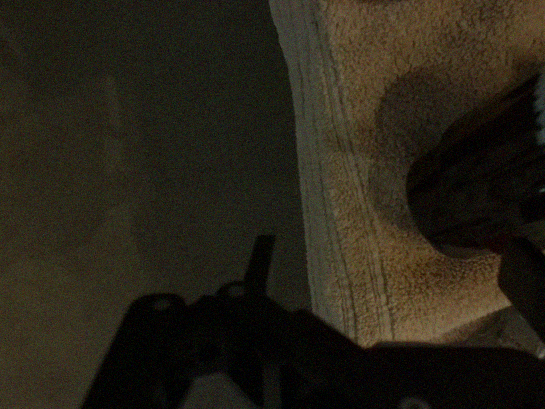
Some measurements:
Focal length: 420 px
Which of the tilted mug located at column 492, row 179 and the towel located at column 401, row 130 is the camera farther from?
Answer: the towel
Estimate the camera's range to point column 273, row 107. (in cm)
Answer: approx. 97.5 centimeters
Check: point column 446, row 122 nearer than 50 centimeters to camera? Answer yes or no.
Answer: yes
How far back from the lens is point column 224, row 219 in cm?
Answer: approx. 100.0 centimeters
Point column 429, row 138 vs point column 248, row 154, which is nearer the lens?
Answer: point column 429, row 138
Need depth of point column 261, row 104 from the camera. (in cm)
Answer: approx. 97.4 centimeters
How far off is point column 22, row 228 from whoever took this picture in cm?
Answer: approx. 97.2 centimeters
